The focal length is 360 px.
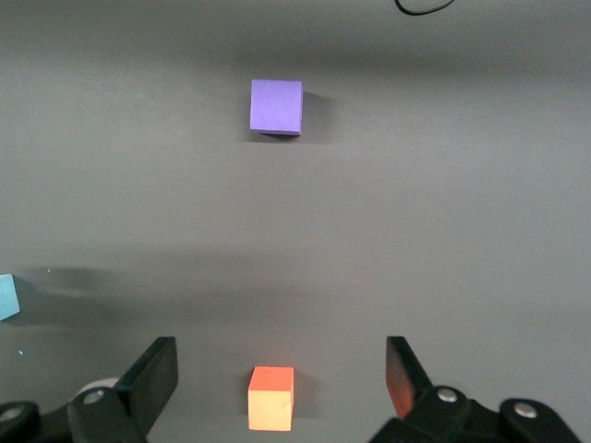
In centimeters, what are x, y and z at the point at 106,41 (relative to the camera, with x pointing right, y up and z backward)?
(-26.7, 25.2, -49.3)

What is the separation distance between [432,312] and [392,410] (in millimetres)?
171

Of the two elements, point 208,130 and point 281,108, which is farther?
point 208,130

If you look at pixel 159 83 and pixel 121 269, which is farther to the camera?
pixel 121 269

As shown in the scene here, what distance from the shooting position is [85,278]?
55.2 centimetres

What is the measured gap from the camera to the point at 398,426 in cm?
8.6

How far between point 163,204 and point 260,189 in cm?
14.6

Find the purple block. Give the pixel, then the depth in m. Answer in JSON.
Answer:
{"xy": [277, 106], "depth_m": 0.438}

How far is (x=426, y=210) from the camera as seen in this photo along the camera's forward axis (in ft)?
1.654

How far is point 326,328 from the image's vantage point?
0.541 metres

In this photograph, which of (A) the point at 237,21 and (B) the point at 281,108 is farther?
(A) the point at 237,21

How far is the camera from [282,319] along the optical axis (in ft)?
1.781

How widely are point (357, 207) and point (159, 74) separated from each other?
0.335 metres

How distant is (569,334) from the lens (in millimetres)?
521

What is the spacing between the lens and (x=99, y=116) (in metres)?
0.510

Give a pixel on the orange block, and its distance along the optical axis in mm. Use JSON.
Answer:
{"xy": [271, 398], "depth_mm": 496}

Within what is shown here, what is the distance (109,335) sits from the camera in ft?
1.853

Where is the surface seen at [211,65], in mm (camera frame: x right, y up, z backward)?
(-120, 218, -490)

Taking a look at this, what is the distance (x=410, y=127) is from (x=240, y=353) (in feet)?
1.372
